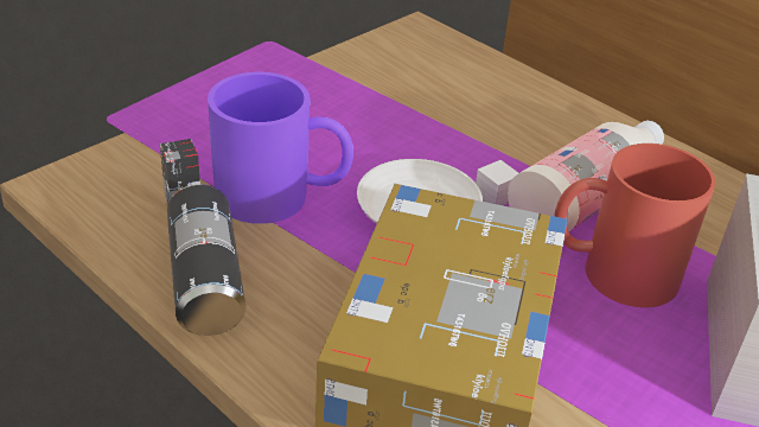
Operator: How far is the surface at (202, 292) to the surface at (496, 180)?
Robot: 0.304 m
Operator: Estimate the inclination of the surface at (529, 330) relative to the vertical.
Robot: 90°
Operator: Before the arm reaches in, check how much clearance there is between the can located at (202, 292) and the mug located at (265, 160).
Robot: 0.013 m
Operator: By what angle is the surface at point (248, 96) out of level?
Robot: 90°
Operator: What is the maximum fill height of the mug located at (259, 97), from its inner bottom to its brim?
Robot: 0.101 m
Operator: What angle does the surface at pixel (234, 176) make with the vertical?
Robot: 1°
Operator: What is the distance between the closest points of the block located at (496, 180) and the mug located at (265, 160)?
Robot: 0.122 m
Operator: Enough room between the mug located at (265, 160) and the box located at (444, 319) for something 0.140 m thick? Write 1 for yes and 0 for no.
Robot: 0
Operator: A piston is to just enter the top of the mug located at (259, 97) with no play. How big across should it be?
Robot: 0.077 m
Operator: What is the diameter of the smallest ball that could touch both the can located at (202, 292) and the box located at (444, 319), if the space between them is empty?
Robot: 0.081 m
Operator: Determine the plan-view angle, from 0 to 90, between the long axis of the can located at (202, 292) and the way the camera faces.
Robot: 15°
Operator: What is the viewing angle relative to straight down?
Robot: 52°
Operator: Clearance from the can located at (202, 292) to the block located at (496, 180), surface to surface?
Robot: 0.232 m
